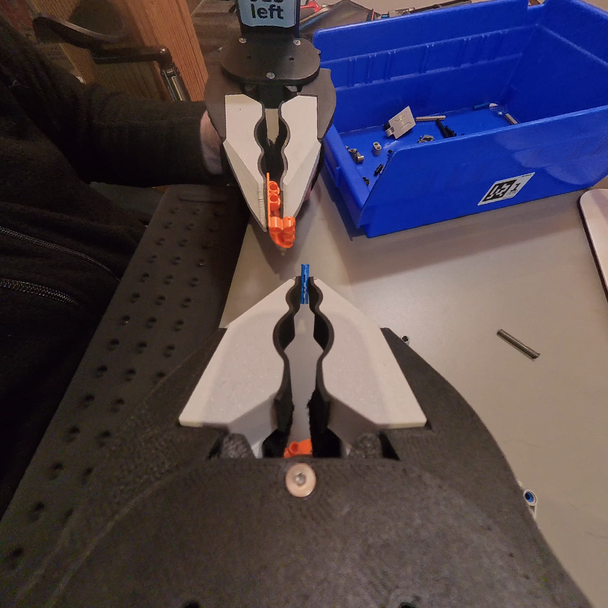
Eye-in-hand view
### What's the depth of the orange beam located at (280, 227) in this frame, in centimeters? Answer in JSON.
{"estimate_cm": 14.6}

### What's the range from the camera to the blue parts bin located at (427, 197), in centimeters? Answer in JSON.
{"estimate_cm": 22.8}

### Tell me if the black perforated strip located at (147, 313) is nearer to the camera than 9 centimeters. Answer in JSON.
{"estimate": false}

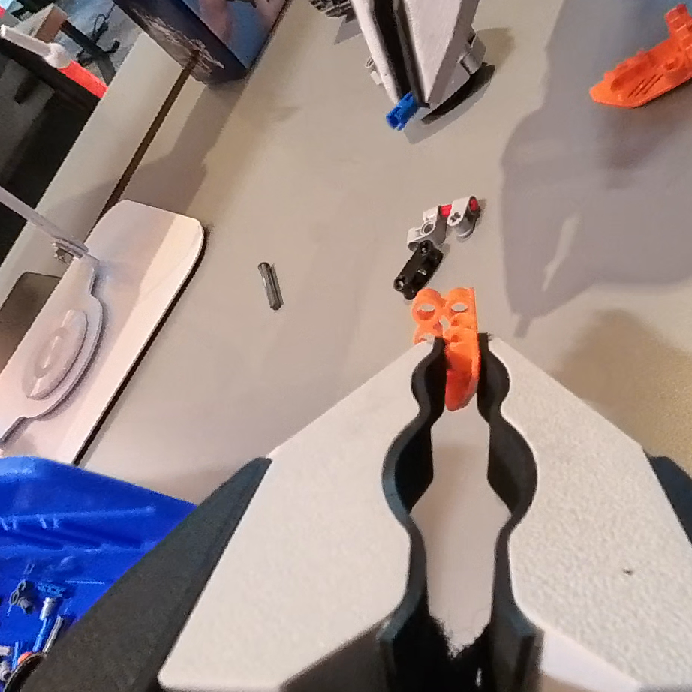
### What's the depth of the spot at pixel (583, 449) in this frame, in centimeters? Answer in JSON.
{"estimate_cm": 8.9}

### What's the range from the camera to the spot at pixel (323, 416), in centimeters? Answer in JSON.
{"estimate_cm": 10.6}

### Tell me if the spot at pixel (351, 412) is nearer to the camera than 5 centimeters. Answer in JSON.
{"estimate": false}

